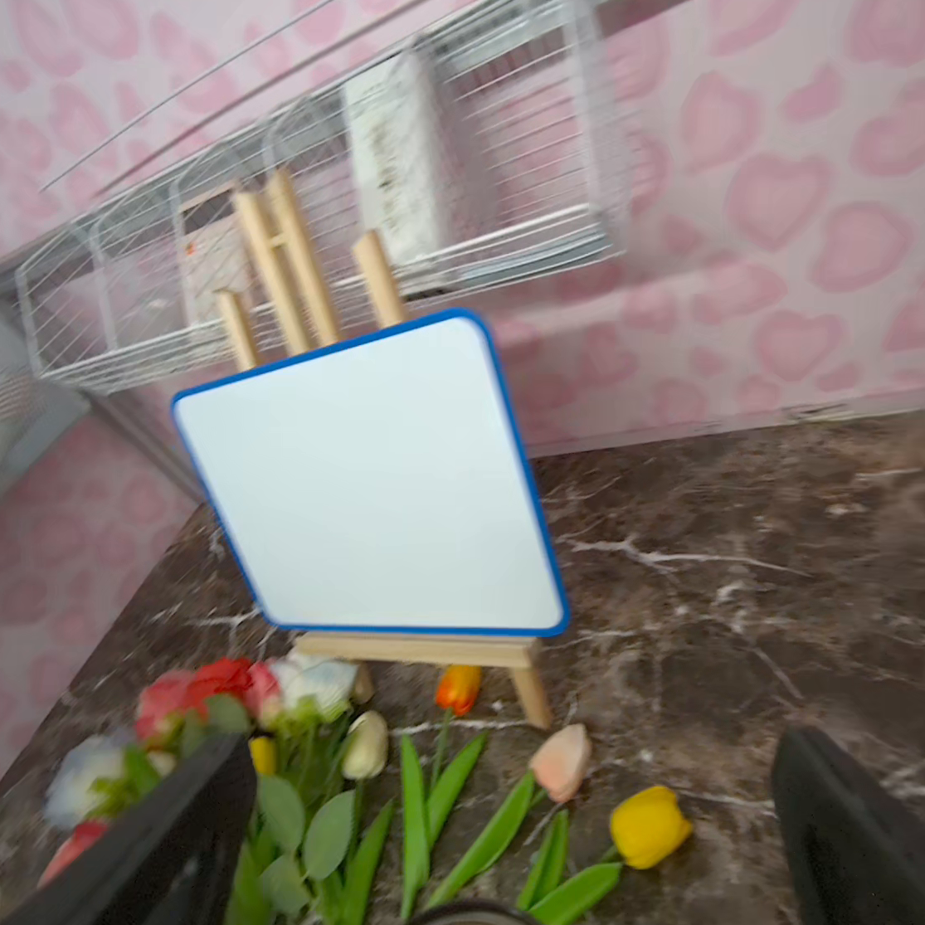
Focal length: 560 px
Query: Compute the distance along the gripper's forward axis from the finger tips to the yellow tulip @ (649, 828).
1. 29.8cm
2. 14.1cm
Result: 2
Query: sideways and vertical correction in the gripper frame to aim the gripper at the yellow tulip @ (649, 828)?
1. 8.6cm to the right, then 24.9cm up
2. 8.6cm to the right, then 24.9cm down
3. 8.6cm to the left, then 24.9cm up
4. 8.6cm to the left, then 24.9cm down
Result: 2
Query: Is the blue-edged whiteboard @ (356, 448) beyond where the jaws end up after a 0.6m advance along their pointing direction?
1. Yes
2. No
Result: 2
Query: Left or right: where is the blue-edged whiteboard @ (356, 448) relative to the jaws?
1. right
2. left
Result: 2
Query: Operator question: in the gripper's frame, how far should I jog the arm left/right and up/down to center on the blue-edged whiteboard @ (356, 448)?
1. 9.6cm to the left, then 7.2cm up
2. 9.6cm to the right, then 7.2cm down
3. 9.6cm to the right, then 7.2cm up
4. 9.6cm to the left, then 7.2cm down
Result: 4
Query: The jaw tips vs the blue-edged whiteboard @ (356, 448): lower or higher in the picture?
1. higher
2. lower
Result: 2
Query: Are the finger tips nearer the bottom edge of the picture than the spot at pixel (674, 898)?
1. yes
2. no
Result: 2
